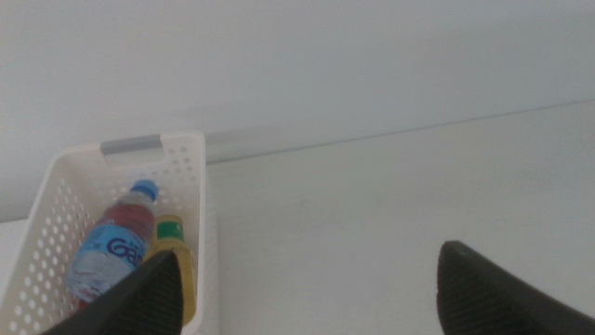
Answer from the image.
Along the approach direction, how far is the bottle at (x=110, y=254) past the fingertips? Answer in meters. That'd be 0.283 meters.
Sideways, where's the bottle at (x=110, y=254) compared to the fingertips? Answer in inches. 7.9 inches left, more or less.
